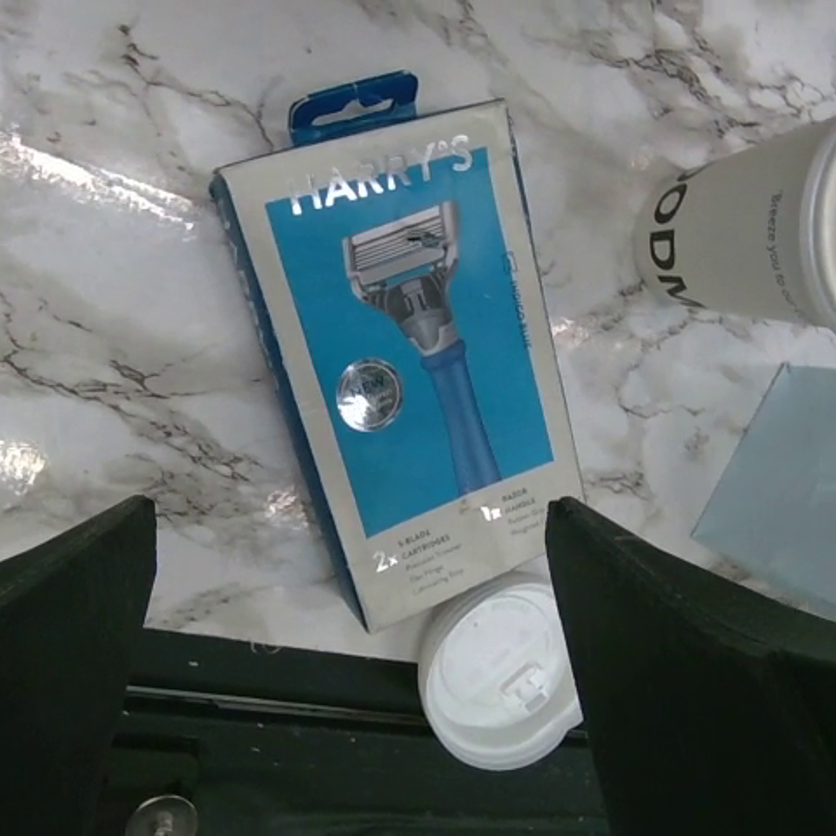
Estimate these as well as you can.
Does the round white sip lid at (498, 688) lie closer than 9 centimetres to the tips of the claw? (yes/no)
No
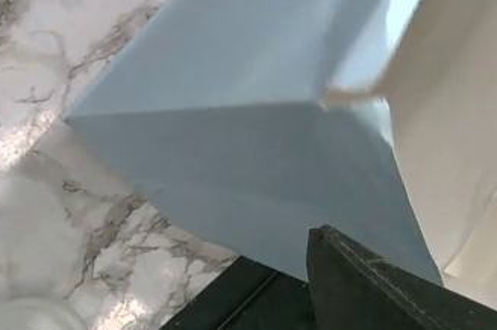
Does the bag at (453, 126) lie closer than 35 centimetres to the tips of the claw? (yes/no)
Yes
